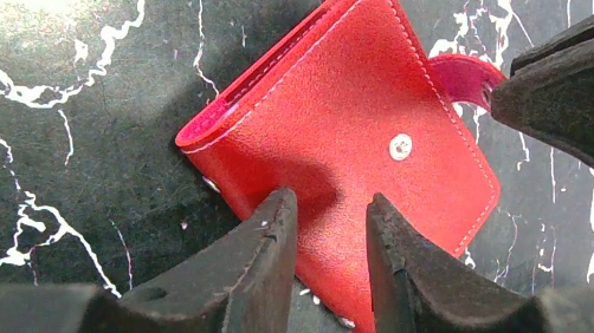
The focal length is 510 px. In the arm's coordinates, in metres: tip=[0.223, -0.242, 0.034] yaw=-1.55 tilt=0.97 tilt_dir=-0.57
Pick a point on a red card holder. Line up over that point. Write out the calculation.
Red card holder: at (333, 124)
Going straight down, the gripper lands at: (313, 198)
Gap right in the image ≈ 0.004 m
Gap up in the image ≈ 0.023 m
Image right, in the arm's axes = (cos(yaw), sin(yaw)) = (cos(-1.55), sin(-1.55)) = (0.021, -1.000)
Image up, in the arm's axes = (-sin(yaw), cos(yaw)) = (1.000, 0.021)
Move = gap right × image right + gap up × image up = 0.004 × (0.021, -1.000) + 0.023 × (1.000, 0.021) = (0.023, -0.004) m
Goal = tip + move = (0.223, -0.242) + (0.023, -0.004) = (0.246, -0.246) m
Distance to move = √(0.023² + (-0.004)²) = 0.023 m
Lined up to begin with (within 0.02 m)? 0.023 ≥ 0.02, so no
